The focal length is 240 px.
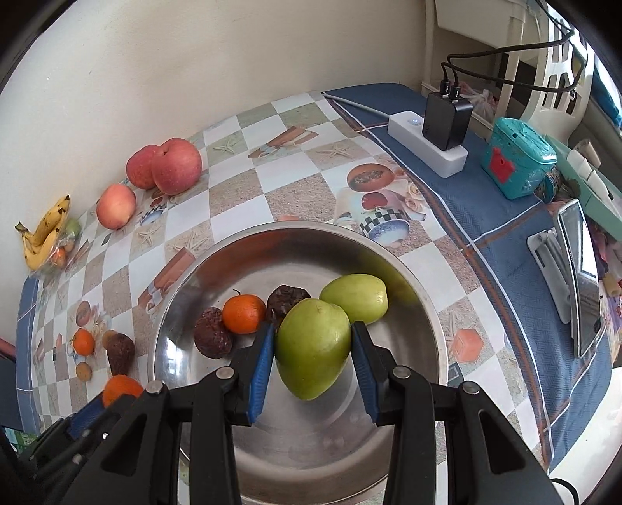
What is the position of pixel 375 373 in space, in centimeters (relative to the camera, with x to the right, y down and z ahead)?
(2.3, 3.8, 7.6)

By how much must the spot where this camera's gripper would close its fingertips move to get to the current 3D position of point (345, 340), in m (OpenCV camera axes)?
(0.016, -0.002, -0.021)

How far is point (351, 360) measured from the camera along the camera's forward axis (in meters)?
0.172

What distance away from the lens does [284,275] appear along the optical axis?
21.0cm

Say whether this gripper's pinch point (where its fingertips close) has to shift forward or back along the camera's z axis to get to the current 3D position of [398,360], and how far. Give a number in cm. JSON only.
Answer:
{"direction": "forward", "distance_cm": 3.5}

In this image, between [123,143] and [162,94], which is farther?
[123,143]

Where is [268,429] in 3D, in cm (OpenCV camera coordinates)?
(-3.4, 13.0, 15.7)

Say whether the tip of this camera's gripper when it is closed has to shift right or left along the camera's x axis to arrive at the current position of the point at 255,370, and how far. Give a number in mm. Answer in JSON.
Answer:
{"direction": "left", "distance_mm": 21}

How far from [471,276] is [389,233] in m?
0.090

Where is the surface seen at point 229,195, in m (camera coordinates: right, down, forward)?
(-0.093, -0.083, 0.258)

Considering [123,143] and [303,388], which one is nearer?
[303,388]

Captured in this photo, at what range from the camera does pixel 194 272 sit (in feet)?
0.631

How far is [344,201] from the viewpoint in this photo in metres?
0.232

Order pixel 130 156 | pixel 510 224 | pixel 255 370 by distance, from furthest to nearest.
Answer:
pixel 130 156
pixel 510 224
pixel 255 370

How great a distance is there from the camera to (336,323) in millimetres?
108

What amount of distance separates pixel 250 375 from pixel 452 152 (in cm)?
29.9

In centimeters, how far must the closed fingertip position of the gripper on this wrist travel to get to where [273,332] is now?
2.4

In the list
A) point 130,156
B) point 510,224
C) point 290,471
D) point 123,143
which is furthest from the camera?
point 130,156

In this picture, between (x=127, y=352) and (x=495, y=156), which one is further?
(x=495, y=156)

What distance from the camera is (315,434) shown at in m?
0.151

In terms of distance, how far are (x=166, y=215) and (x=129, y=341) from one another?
169 millimetres

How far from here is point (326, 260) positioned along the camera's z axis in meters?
0.203

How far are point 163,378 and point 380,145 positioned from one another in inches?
14.03

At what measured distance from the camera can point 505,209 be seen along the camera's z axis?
0.692 feet

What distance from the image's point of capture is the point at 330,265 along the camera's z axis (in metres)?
0.203

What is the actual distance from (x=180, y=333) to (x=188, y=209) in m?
0.157

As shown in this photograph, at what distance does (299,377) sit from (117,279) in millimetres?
287
